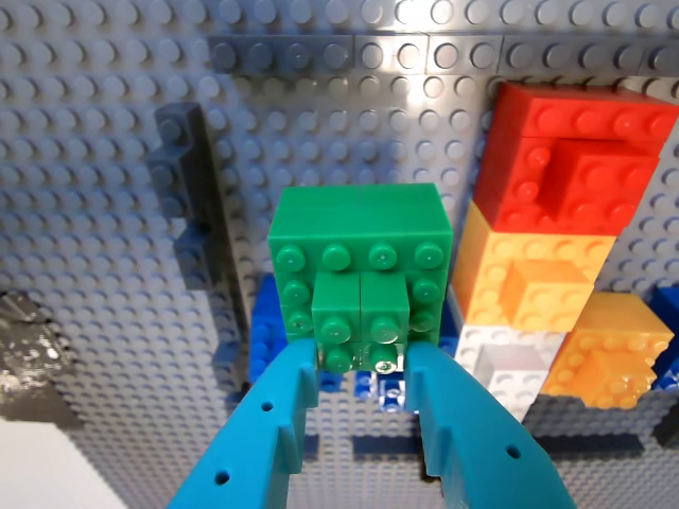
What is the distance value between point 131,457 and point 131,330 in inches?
4.29

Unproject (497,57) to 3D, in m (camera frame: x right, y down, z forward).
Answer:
(0.033, -0.042, 0.080)

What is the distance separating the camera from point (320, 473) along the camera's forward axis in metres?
0.21

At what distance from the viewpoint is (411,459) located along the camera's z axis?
0.17 metres

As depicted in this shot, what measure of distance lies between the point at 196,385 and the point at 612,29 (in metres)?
0.18

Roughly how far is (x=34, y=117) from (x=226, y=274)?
0.06 metres

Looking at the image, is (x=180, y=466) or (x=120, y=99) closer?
(x=120, y=99)

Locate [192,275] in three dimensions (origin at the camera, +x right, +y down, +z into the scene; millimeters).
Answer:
(-41, 6, 101)

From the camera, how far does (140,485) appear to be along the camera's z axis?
0.730 ft

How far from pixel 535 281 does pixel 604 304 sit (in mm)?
50

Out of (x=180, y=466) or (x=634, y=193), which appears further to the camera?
(x=180, y=466)

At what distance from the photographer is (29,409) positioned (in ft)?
0.58

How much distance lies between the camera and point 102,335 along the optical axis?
0.478 ft

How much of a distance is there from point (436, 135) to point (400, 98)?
14 mm

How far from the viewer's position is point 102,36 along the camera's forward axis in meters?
0.09

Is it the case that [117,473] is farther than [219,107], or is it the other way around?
[117,473]

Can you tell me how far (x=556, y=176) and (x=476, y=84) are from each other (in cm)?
3.1

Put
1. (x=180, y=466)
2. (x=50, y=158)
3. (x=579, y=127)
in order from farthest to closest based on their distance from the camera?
(x=180, y=466) > (x=50, y=158) > (x=579, y=127)

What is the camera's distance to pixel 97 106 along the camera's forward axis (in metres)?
0.10

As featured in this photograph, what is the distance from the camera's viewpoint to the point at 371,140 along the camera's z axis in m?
0.10

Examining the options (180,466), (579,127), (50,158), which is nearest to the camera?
(579,127)

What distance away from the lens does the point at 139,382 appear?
16.2cm

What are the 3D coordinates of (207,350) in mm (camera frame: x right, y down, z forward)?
(-55, 39, 148)
